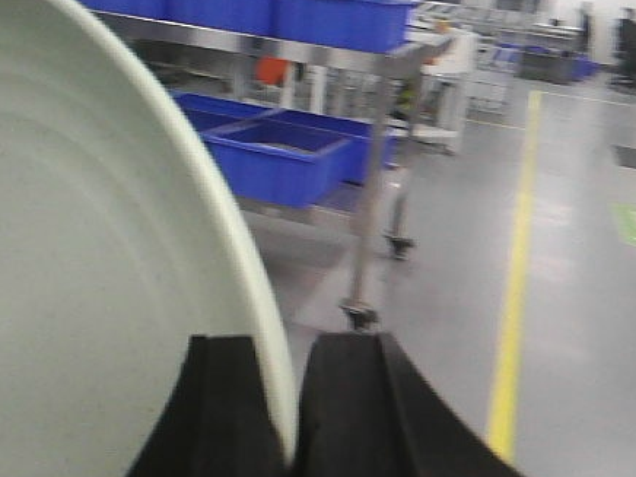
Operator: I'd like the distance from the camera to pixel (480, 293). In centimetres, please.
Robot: 303.1 centimetres
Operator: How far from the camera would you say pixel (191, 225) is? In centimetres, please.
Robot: 13.4 centimetres
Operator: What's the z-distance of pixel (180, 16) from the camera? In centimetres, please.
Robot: 165.7 centimetres
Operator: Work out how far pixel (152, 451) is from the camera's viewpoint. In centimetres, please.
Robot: 8.6 centimetres
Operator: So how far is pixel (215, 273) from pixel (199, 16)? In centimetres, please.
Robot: 162.7 centimetres
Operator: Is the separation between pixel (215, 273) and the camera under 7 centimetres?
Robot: No
